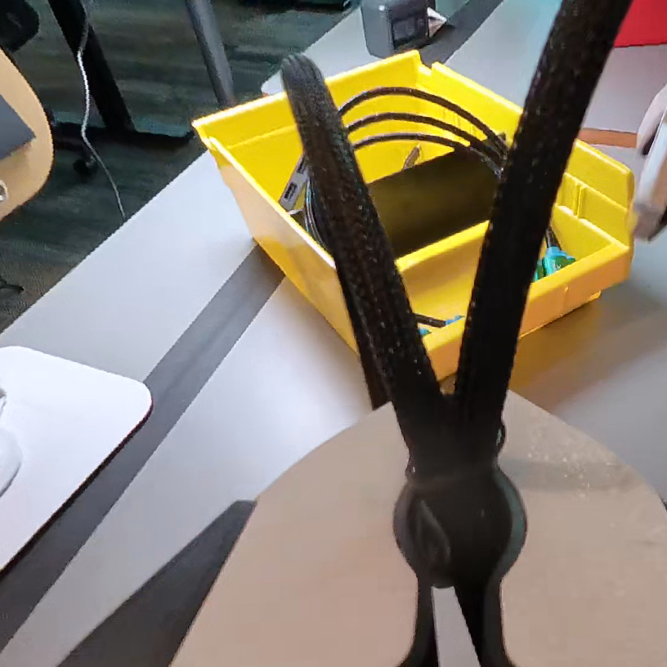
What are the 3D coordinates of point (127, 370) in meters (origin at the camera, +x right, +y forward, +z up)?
(-0.148, 0.538, -0.035)

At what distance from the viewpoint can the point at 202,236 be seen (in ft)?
2.18

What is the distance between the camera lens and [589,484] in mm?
91

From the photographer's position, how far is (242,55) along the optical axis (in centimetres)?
309.3

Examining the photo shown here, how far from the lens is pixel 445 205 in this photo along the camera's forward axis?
55.8 centimetres

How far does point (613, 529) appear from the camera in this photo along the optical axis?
3.21 inches

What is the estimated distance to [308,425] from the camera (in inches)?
18.09

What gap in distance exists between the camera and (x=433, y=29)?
91.5 cm

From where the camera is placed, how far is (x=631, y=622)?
0.220 ft

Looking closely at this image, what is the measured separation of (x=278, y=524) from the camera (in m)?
0.09
